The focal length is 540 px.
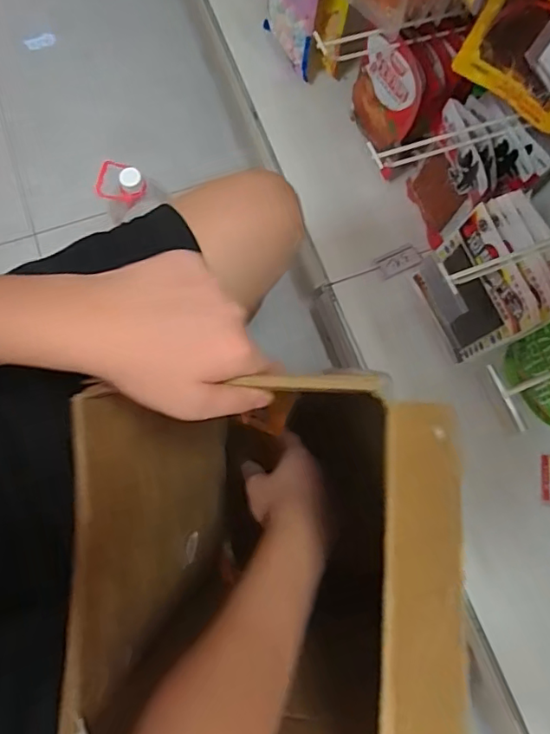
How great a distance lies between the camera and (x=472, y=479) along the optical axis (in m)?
1.05

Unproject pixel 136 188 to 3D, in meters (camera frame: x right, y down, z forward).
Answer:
(-0.206, -0.266, 0.764)

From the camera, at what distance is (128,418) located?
1.445 ft

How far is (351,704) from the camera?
0.43 m

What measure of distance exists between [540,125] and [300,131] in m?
0.66

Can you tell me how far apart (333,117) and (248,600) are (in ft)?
3.36

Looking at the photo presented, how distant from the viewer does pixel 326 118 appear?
112.5 cm

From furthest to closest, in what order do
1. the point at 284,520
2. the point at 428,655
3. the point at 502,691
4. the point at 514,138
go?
the point at 502,691 → the point at 514,138 → the point at 284,520 → the point at 428,655

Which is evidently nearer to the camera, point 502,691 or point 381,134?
point 381,134

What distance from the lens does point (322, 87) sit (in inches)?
42.27

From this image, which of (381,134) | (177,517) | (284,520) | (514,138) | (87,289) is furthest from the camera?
(381,134)

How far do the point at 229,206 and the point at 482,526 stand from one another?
0.83 metres

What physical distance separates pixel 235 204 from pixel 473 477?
2.534 feet

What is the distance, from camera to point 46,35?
6.253ft

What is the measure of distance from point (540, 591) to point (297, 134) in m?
1.02

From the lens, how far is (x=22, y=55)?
1.83m

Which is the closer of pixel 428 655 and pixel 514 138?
pixel 428 655

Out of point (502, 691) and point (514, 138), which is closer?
point (514, 138)

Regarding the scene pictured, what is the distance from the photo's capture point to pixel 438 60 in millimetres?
789

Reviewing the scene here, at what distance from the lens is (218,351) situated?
319 mm

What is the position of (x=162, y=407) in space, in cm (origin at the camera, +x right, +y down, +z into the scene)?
(-6.8, 2.2, 32.1)

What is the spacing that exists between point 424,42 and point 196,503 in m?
0.74

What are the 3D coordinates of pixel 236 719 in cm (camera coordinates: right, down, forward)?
(-2.3, 19.8, 32.8)
